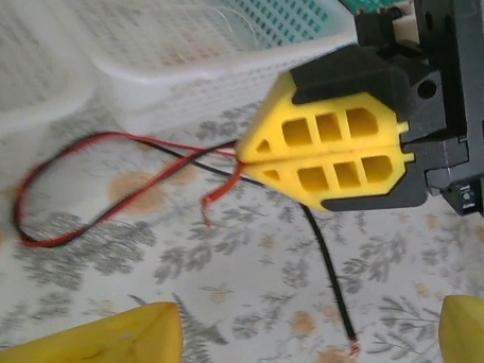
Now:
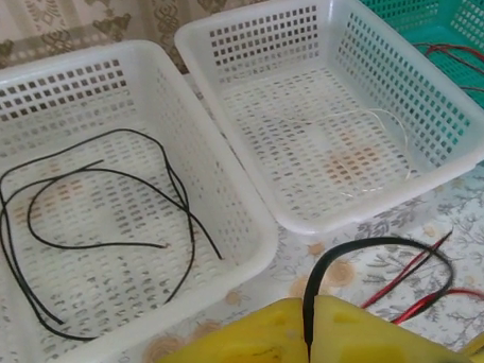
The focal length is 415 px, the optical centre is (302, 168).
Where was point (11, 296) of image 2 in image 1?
out of view
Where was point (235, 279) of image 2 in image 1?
[20, 119]
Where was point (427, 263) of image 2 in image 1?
hidden
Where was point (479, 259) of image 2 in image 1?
hidden
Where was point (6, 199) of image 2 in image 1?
out of view
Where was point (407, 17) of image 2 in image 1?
out of view
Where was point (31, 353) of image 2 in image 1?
out of view
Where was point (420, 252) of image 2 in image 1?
hidden
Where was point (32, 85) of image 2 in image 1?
out of view
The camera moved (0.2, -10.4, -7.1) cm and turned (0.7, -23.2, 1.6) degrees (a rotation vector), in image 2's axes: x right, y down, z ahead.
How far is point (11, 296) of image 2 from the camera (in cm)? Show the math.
Match in image 1: out of view, so can't triangulate
Estimated depth ≈ 38.9 cm
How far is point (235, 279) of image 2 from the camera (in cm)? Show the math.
Match in image 1: (20, 119)
Lens distortion: small
With the camera's turn undone = (20, 119) rotated by (-0.7, 23.2, -1.6) degrees = (221, 136)
Parallax in y = 136 - 279 = -143 px
Pixels from centre = 136 - 168 = -32 px
Depth = (focal length · move down - pixels from centre · move ahead) / parallax = (415 · (-10.4) - (-32) · (-7.1)) / (-143) = (-4316 - 227.2) / (-143) = -4543.2 / (-143) = 31.8 cm
